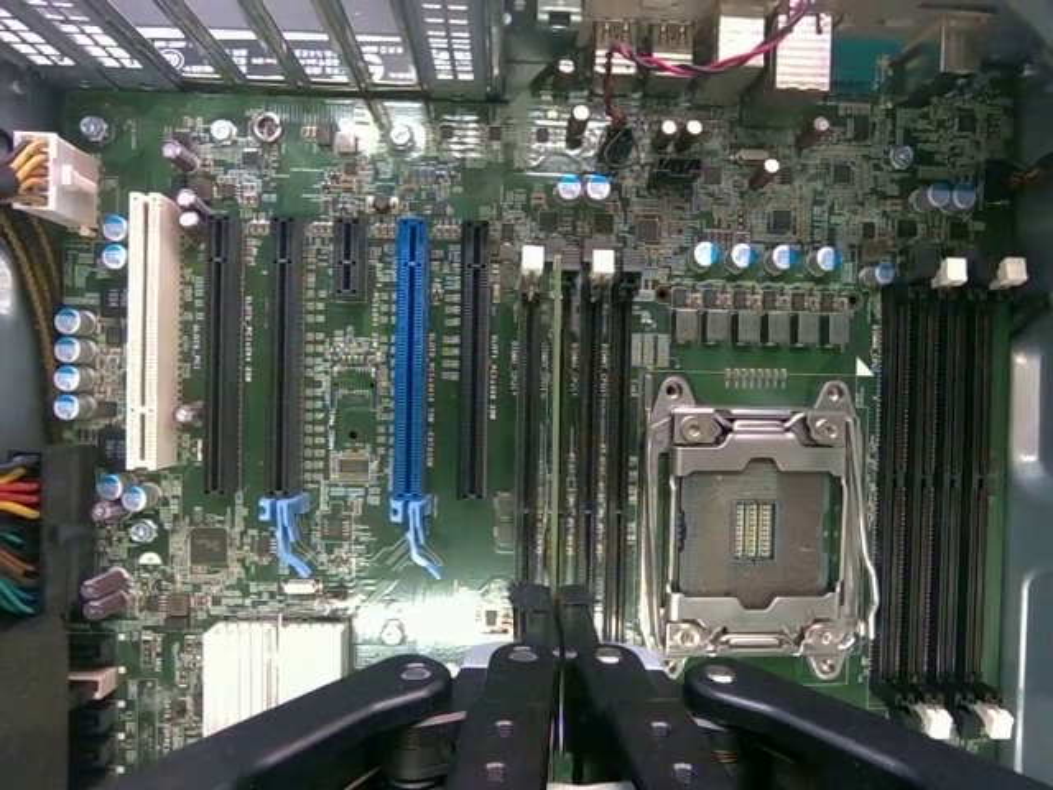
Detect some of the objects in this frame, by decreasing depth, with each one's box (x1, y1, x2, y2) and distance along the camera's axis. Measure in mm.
black PCIe slot: [956, 295, 997, 683]; 222 mm
black PCIe slot: [874, 288, 913, 691]; 222 mm
black PCIe slot: [903, 300, 943, 683]; 221 mm
black PCIe slot: [930, 295, 974, 683]; 221 mm
silver CPU socket: [640, 377, 879, 680]; 220 mm
black PCIe slot: [602, 280, 635, 642]; 218 mm
black PCIe slot: [576, 280, 605, 589]; 218 mm
blue capacitor: [910, 183, 953, 214]; 218 mm
black PCIe slot: [517, 295, 541, 581]; 217 mm
black PCIe slot: [457, 222, 490, 499]; 216 mm
green computer motherboard: [67, 82, 1014, 769]; 215 mm
black PCIe slot: [268, 217, 303, 495]; 213 mm
black RAM slot: [332, 217, 369, 303]; 210 mm
black PCIe slot: [202, 217, 244, 495]; 209 mm
blue PCIe slot: [390, 219, 439, 578]; 208 mm
silver heatsink: [202, 622, 350, 736]; 207 mm
blue capacitor: [100, 214, 128, 242]; 205 mm
blue capacitor: [99, 244, 128, 272]; 205 mm
white PCI slot: [125, 193, 181, 471]; 200 mm
white power connector: [12, 130, 99, 234]; 197 mm

